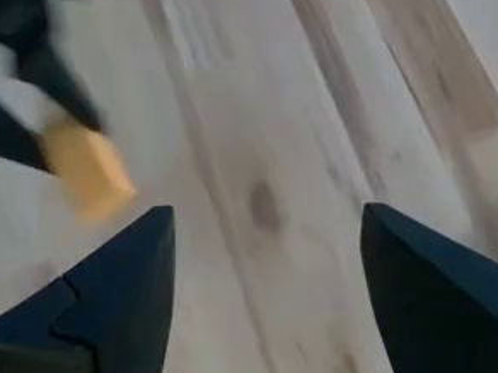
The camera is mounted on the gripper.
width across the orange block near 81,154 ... 32 mm
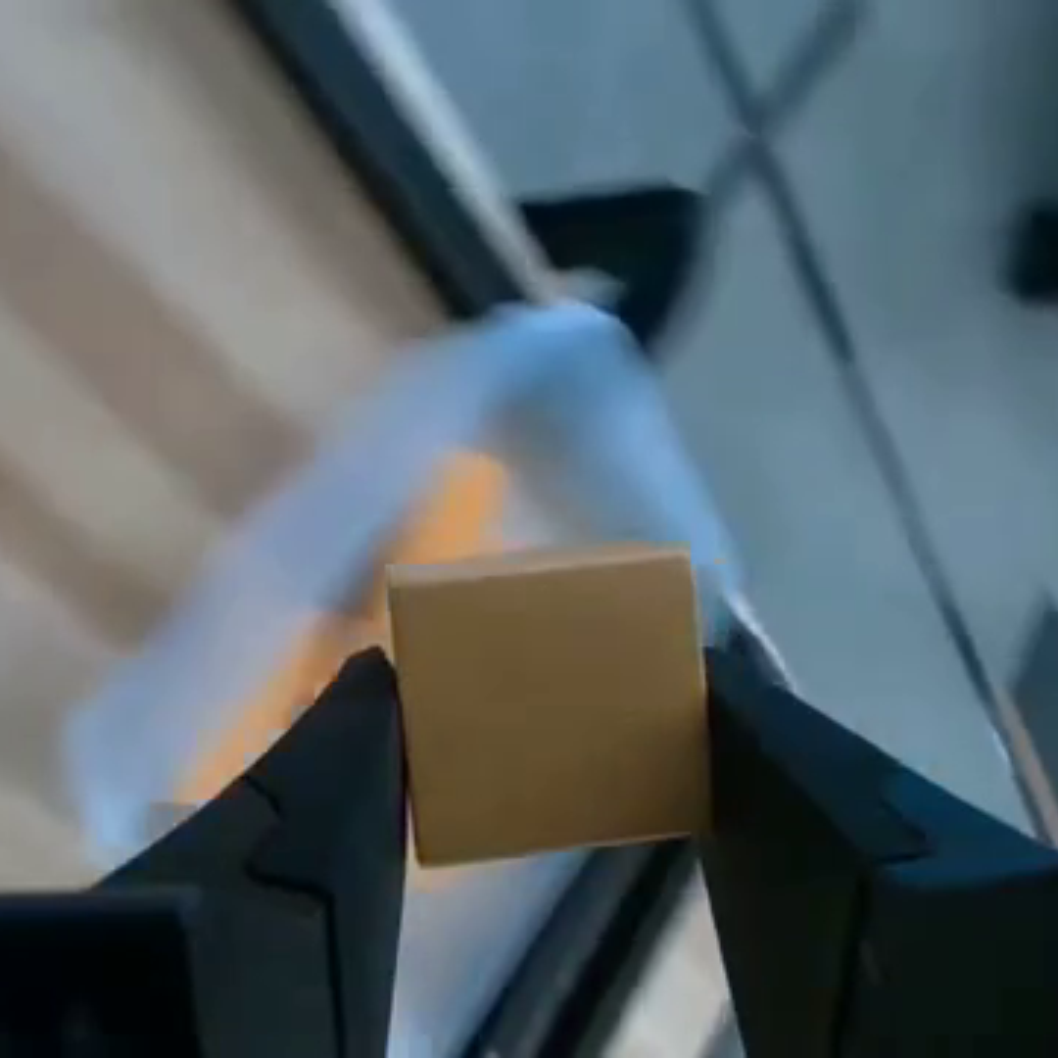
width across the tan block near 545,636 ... 29 mm
